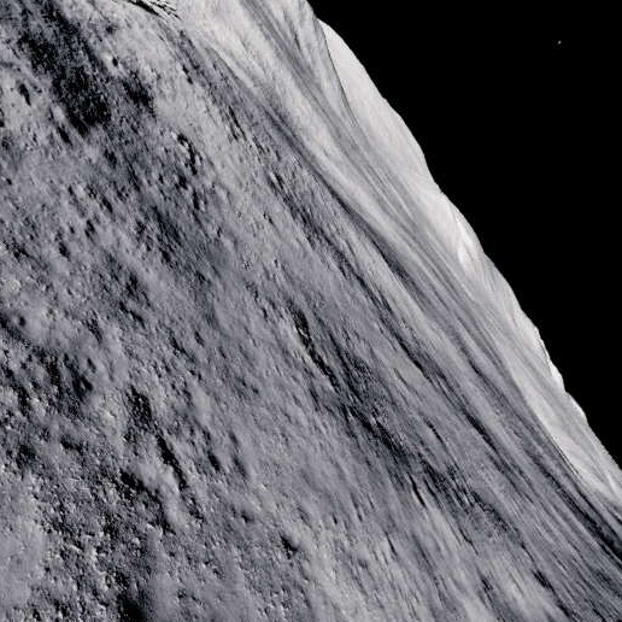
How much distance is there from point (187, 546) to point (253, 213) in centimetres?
1788

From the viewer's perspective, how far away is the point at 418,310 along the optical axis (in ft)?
149

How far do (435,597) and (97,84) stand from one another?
76.1ft

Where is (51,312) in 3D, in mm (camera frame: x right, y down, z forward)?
(-5634, 55, 8386)

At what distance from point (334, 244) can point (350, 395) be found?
18.1 meters

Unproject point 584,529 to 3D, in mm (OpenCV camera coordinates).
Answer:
(27365, 21954, 37581)

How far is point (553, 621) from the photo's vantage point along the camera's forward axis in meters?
17.6

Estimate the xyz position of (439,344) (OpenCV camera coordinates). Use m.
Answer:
(14.39, 3.79, 43.01)

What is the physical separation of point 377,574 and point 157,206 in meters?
14.3

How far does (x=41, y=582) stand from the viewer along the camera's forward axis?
5271mm

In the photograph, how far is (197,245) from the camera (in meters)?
15.2

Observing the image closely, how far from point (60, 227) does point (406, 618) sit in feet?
46.6

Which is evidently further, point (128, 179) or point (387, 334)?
point (387, 334)

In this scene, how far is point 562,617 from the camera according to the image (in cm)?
1858

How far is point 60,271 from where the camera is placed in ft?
30.5

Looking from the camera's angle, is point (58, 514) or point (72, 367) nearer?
point (58, 514)

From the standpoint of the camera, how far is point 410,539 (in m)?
13.0

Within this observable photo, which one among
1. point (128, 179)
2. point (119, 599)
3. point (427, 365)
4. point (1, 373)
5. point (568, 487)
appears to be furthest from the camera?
point (568, 487)

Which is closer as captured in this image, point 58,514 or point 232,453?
point 58,514

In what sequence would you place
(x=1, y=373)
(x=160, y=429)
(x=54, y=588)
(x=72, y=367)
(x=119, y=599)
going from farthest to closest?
(x=160, y=429), (x=72, y=367), (x=1, y=373), (x=119, y=599), (x=54, y=588)

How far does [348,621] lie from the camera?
888cm

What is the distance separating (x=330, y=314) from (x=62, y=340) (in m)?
15.2

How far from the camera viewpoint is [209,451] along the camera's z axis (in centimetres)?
909
